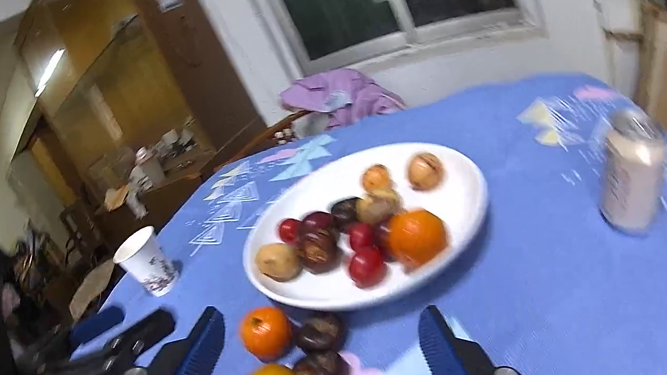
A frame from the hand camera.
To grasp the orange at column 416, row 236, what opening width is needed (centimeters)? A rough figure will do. ~4 cm
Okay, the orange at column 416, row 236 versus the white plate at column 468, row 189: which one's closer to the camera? the orange
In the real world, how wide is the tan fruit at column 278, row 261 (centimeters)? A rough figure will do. ~4 cm
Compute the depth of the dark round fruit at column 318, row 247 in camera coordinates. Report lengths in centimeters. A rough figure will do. ~30 cm
